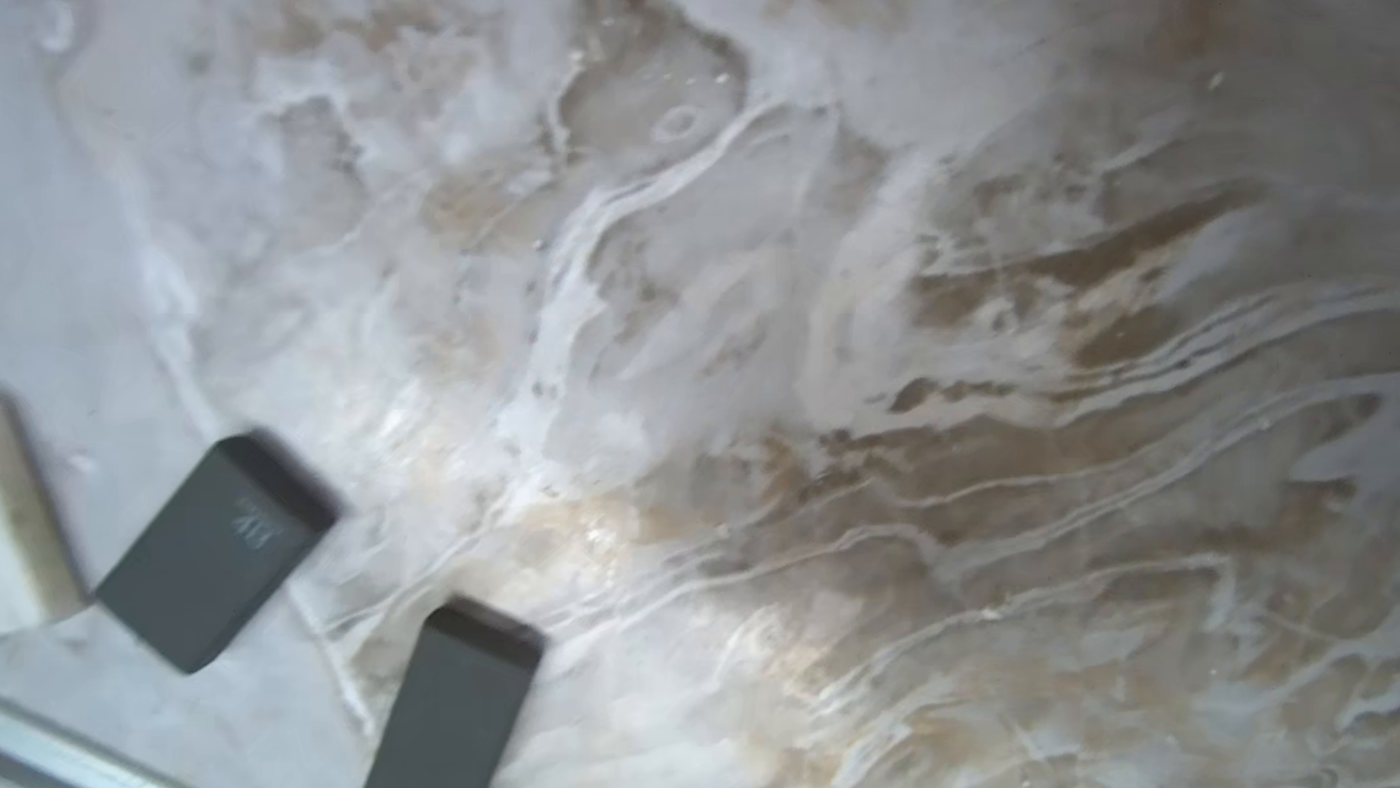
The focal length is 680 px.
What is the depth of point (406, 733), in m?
0.147
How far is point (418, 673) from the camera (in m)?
0.143
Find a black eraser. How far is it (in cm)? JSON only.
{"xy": [242, 520], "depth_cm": 13.6}
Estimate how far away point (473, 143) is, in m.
0.127
